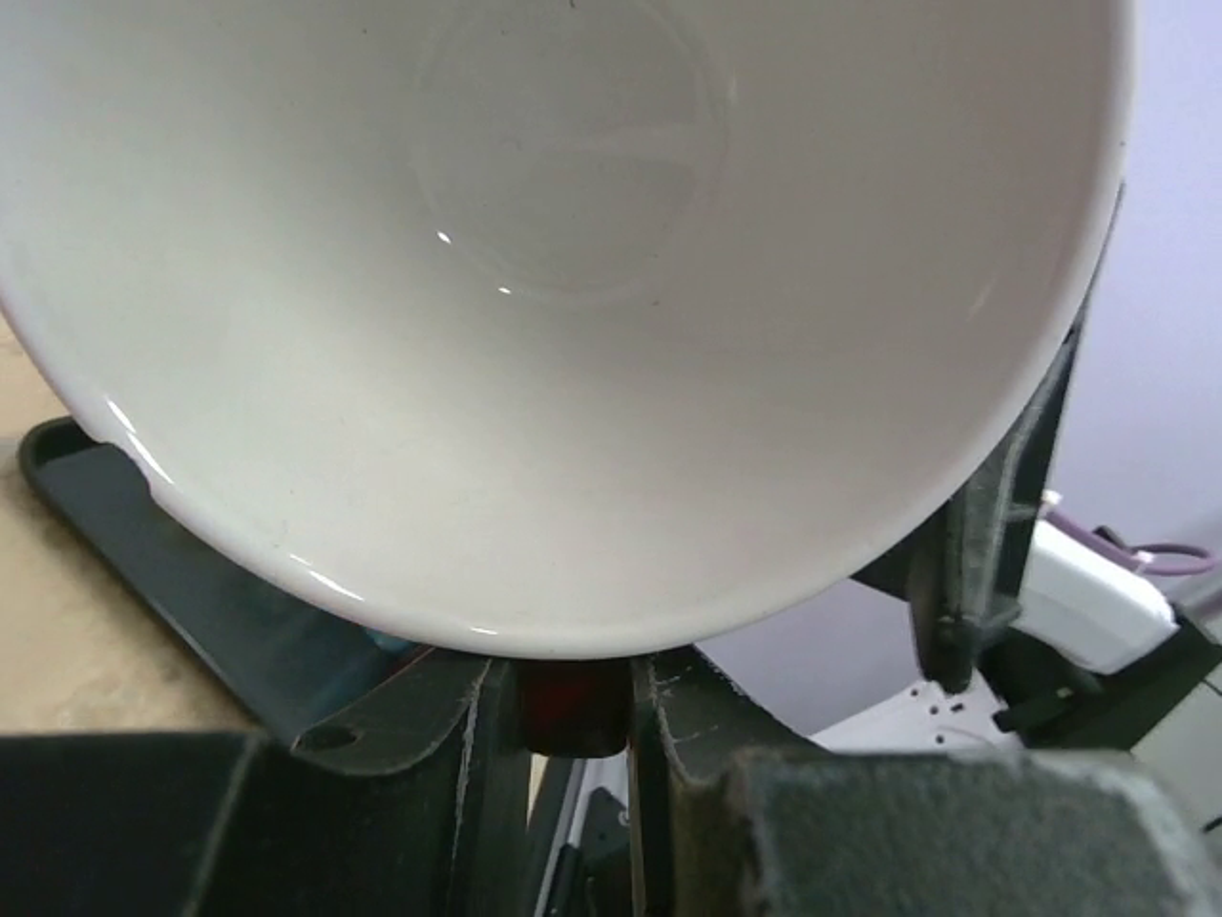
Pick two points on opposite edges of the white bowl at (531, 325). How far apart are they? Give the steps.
Real size ≈ 11.7 cm
Edge pixels: (18, 328), (1066, 328)
Size in the image = 1066 - 18 = 1048 px
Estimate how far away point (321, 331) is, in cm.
11.6
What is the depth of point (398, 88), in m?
0.129
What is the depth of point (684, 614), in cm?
9.6
